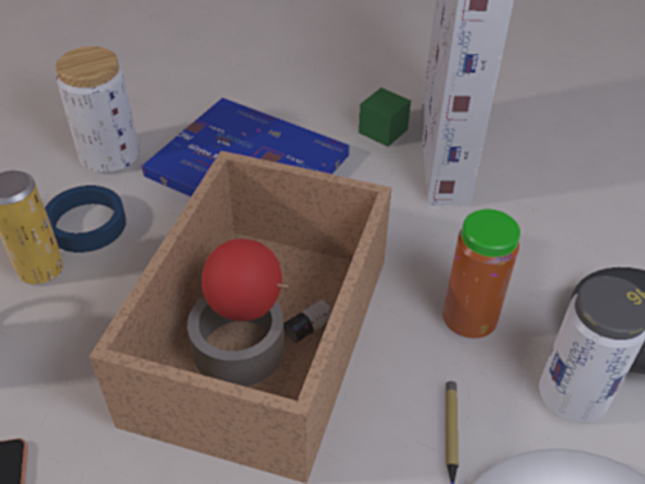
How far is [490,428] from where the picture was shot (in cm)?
74.9

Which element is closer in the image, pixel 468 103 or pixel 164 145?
pixel 468 103

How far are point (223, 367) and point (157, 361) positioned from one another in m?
0.079

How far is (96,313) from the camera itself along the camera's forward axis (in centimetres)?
84.7

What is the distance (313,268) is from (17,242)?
33.0cm

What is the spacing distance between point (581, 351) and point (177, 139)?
0.610m

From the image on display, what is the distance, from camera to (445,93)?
0.857 meters

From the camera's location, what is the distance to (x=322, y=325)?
821 millimetres

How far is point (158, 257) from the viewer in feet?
2.441

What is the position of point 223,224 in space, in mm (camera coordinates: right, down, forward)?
(-116, -21, 889)

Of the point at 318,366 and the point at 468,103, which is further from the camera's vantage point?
the point at 468,103

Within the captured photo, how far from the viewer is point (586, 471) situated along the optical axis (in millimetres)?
702

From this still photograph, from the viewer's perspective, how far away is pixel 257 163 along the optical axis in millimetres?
846

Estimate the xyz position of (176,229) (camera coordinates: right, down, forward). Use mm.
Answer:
(-149, -13, 772)

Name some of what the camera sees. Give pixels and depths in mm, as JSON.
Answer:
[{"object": "block", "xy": [384, 116], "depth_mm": 1031}, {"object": "jar", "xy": [481, 272], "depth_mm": 746}, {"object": "can", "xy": [23, 226], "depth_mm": 808}]

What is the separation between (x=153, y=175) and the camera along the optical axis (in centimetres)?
99.6

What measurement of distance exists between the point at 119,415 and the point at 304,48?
2.385ft
